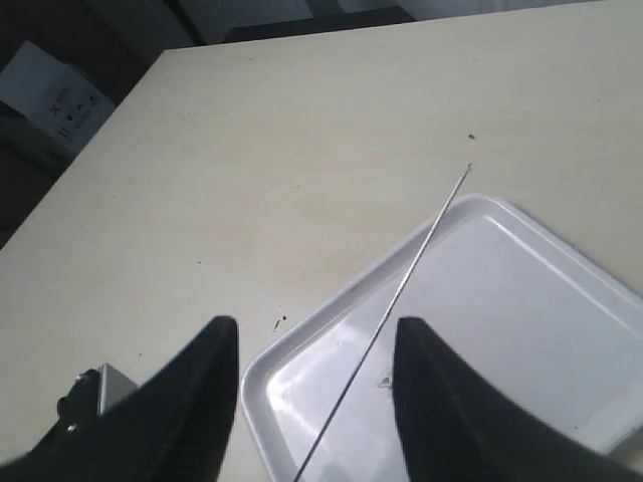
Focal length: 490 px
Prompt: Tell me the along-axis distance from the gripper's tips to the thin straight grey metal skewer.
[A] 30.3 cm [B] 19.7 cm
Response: A

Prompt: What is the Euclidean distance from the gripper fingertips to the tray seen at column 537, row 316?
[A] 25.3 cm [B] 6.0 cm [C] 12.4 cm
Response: A

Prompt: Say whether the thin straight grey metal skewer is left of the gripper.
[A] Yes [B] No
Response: B

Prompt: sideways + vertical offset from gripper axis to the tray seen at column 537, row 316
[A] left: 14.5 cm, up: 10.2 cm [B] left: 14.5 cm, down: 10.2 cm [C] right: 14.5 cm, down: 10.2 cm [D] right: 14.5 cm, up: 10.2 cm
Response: C

